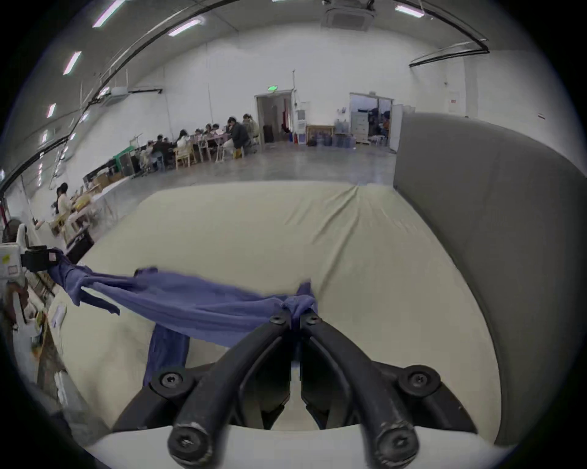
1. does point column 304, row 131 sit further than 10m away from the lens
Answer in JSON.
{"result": false}
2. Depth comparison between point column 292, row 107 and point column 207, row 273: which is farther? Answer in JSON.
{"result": "point column 292, row 107"}
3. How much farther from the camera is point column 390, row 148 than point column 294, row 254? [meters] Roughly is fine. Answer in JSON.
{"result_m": 4.9}
